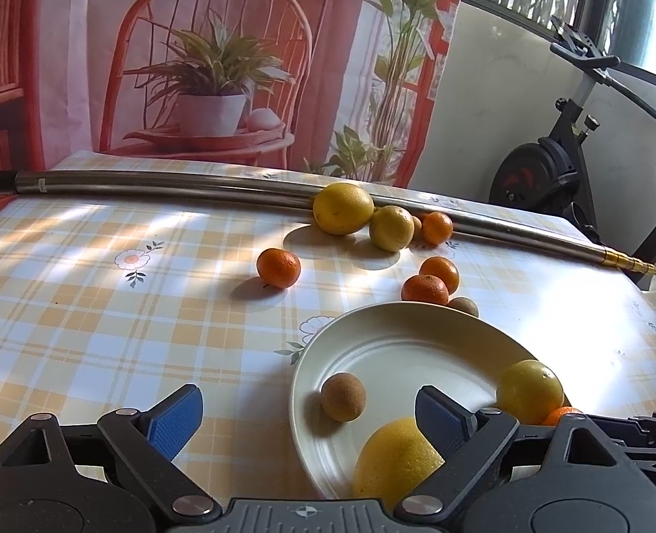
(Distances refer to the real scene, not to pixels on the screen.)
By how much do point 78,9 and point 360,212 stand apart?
515 millimetres

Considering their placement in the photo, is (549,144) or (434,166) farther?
(434,166)

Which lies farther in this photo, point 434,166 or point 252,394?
point 434,166

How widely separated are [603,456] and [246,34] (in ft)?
2.42

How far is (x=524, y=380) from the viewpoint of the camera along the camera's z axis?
8.36 inches

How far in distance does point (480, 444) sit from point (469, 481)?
1.6 cm

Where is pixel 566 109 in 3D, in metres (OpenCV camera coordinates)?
(0.818, -0.554, 1.072)

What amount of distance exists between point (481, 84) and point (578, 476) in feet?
5.26

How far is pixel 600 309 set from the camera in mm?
393

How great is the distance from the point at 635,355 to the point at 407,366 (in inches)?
12.16

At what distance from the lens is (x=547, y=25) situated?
1.29 metres

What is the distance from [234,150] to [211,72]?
0.17 meters

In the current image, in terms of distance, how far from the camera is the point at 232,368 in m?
0.23

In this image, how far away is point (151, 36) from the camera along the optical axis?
497 mm

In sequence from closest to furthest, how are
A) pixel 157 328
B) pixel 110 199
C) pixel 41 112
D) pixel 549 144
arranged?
pixel 157 328
pixel 110 199
pixel 41 112
pixel 549 144

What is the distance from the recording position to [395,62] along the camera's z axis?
34.33 inches

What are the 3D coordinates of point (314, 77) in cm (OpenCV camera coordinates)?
(-2.4, -40.4, 76.1)

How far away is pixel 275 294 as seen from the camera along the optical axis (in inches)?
11.67

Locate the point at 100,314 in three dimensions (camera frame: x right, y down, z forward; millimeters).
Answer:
(-159, 31, 238)

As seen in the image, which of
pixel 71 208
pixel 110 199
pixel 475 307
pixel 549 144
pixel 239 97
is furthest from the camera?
pixel 549 144

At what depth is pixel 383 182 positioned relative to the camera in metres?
1.08

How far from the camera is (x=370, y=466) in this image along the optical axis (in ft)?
0.49

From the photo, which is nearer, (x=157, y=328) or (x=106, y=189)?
(x=157, y=328)
